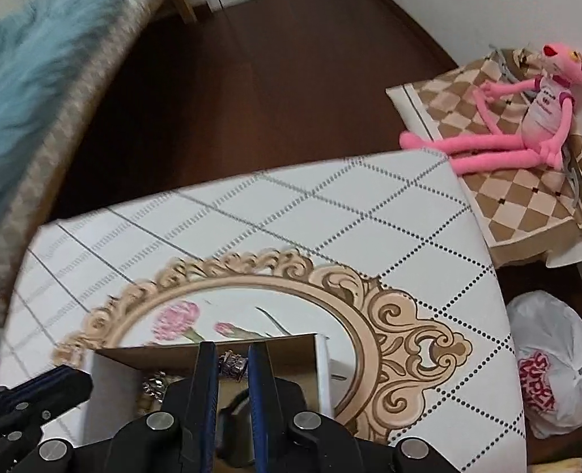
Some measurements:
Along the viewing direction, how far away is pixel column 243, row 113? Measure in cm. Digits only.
118.9
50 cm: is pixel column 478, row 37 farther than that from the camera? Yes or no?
Yes.
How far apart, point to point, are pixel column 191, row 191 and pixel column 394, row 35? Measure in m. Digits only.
1.400
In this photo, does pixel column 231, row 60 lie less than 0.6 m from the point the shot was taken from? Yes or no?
No.
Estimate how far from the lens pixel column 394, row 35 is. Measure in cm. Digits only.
133.1
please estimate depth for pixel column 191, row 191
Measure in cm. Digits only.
38.9
